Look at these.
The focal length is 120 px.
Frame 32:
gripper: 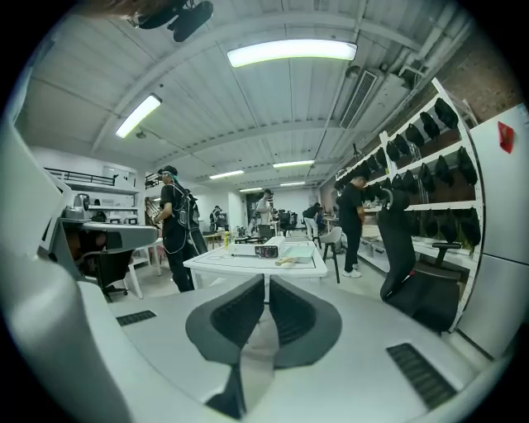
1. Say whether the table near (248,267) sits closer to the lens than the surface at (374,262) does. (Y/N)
Y
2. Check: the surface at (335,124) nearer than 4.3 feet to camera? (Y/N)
N
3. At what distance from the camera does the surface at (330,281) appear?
5.5 feet from the camera.
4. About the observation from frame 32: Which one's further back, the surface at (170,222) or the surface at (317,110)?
Farther: the surface at (317,110)
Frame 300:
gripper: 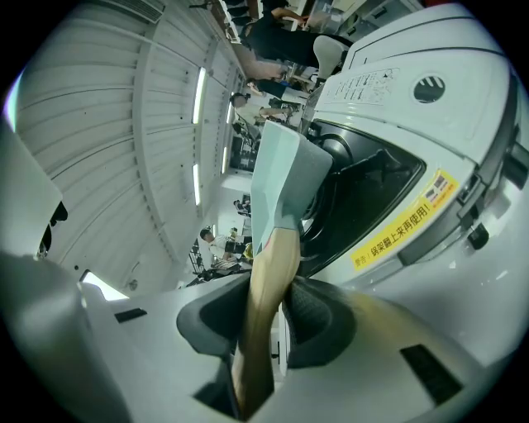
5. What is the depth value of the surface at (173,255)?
Looks like 9.9 feet.
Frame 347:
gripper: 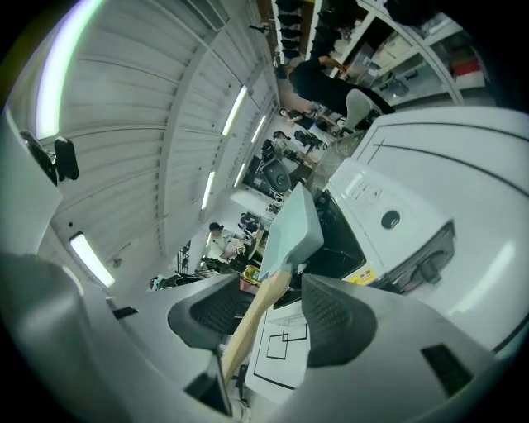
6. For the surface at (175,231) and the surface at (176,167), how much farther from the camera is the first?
3.5 feet behind.
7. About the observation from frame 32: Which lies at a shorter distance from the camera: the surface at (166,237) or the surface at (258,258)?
The surface at (258,258) is the nearer one.
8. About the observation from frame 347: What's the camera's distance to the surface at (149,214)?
It's roughly 6.7 feet from the lens.
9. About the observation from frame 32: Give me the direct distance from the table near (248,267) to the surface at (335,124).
Best guess: 9.8 feet.
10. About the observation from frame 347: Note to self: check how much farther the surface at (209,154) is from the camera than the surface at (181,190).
Roughly 1.4 feet.
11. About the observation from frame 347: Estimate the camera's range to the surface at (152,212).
Its depth is about 7.0 feet.
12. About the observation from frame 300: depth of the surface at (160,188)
Depth: 7.1 feet.
